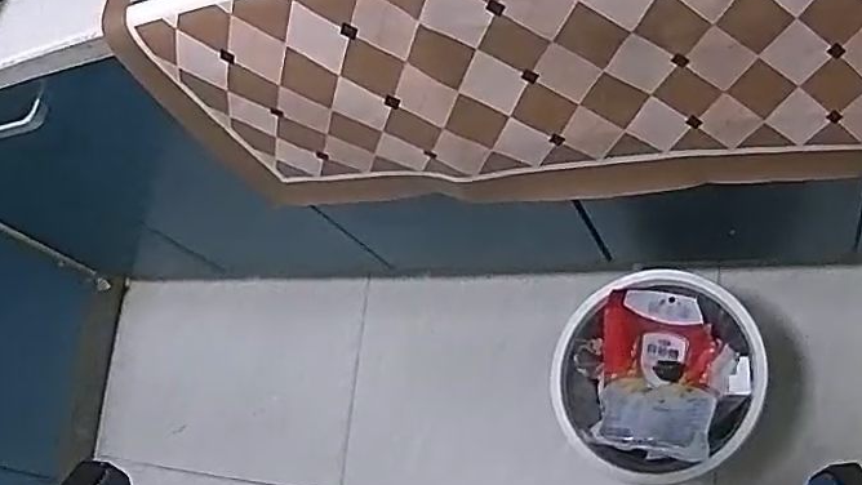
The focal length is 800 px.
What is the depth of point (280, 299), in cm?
141.4
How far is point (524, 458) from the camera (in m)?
1.158
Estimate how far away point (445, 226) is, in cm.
104.4
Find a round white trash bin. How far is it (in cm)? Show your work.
Location: (749, 396)
Opposite edges: (612, 470), (711, 282)
Size in pixels = sqrt((711 - 612)^2 + (470 - 282)^2) = 212 px
Actual size ≈ 24.4 cm
Depth = focal length * actual size / size in pixels = 800 * 24.4 / 212 = 92.1 cm
